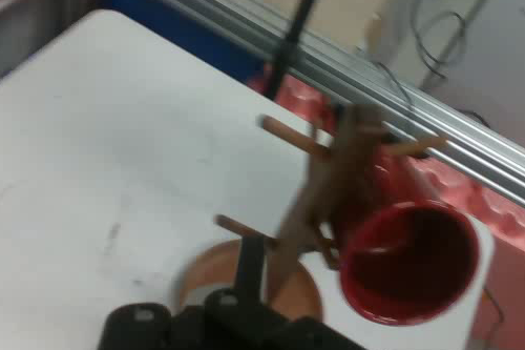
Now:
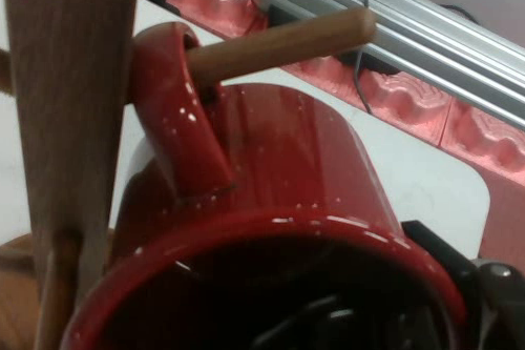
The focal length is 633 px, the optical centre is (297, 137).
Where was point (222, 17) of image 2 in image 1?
[298, 109]
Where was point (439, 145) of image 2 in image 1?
hidden
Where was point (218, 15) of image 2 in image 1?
[296, 107]
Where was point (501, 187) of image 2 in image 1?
[503, 249]
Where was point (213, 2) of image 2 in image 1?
[293, 99]
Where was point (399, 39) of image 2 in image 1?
[433, 135]
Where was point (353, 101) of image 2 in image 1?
hidden
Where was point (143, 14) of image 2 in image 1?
[275, 113]
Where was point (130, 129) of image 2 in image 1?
[272, 185]
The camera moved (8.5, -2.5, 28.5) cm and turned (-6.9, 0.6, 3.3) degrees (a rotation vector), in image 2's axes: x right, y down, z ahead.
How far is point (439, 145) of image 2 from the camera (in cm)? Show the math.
Same point in image 1: hidden, so can't triangulate
Estimated depth ~ 87.4 cm
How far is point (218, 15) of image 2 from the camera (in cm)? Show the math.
Same point in image 1: (296, 107)
Lens distortion: small
Corrected for the turn = (296, 107) rotated by (6.9, -0.6, -3.3) degrees = (285, 30)
Shift in x = 285 - 218 = 67 px
Pixels from centre = 285 - 297 = -12 px
Depth = (focal length * move right - pixels from centre * move ahead) / shift = (633 * 8.5 - (-12) * 28.5) / 67 = (5380.5 - (-342)) / 67 = 5722.5 / 67 = 85.4 cm
